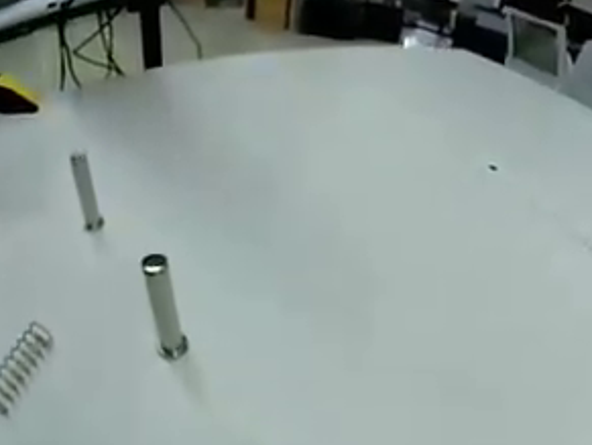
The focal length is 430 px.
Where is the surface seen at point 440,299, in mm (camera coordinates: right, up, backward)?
(87, -44, -245)

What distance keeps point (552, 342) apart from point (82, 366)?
26.7 cm

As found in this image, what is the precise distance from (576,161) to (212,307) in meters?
0.506

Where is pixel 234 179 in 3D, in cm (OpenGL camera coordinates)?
(-4.9, 3.6, -34.7)

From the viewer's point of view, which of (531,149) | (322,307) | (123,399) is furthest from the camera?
(531,149)

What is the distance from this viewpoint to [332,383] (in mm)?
193

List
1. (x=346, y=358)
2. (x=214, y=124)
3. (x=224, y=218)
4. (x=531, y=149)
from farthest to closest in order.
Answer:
(x=531, y=149) > (x=214, y=124) > (x=224, y=218) > (x=346, y=358)

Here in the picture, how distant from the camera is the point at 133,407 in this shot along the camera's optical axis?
173 millimetres

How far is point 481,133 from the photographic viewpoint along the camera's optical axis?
0.500m

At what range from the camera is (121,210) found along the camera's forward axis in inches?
12.04

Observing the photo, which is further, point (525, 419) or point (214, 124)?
point (214, 124)

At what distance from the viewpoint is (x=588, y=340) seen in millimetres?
224

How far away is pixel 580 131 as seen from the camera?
2.037 feet

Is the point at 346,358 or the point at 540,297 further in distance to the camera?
the point at 540,297

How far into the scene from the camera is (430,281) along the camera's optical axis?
25.8 cm

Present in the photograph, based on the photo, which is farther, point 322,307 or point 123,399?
point 322,307

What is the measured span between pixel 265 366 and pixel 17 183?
0.307 meters

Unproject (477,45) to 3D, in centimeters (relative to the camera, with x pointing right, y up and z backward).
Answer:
(195.5, 204.5, -421.6)

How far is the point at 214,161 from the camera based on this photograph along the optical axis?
1.229ft

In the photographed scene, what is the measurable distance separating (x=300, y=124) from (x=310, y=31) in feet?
16.748

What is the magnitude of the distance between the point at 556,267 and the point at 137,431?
0.987 feet

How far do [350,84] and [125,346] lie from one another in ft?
1.685

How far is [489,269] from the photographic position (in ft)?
0.898
